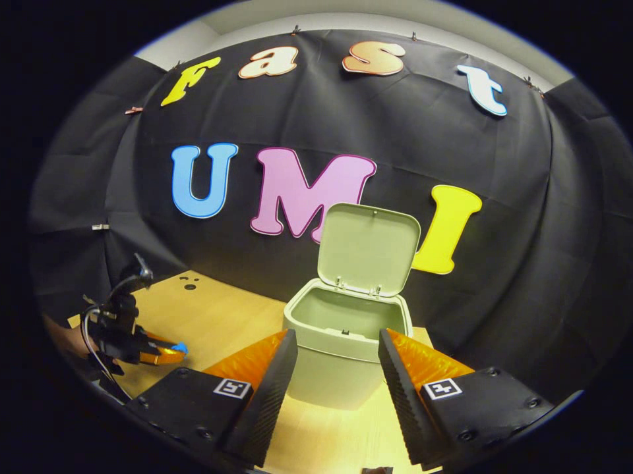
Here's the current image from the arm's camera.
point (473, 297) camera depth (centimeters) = 53.9
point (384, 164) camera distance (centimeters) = 50.6
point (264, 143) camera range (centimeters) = 57.0
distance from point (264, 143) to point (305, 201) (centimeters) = 24.8
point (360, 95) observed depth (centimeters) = 47.4
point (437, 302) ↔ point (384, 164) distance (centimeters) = 52.7
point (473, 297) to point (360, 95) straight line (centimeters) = 81.5
